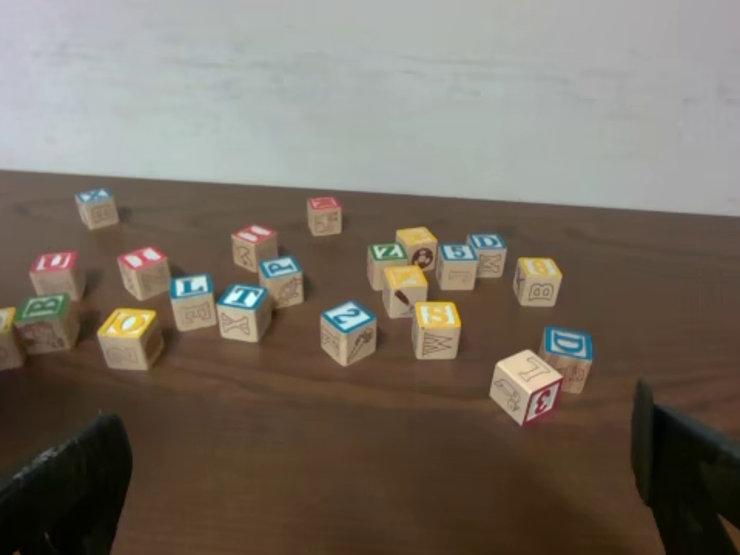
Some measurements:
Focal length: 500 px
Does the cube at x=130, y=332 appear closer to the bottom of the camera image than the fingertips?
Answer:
No.
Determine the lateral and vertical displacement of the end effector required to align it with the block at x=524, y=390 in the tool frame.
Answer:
Right by 8.5 cm, down by 11.2 cm.
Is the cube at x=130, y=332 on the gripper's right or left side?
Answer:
Left.
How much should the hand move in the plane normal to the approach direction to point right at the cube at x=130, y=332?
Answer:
Left by 16.4 cm, down by 9.8 cm.
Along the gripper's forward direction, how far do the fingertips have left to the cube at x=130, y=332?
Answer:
Approx. 20.9 cm.
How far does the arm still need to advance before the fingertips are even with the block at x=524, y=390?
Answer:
Approx. 16.8 cm.
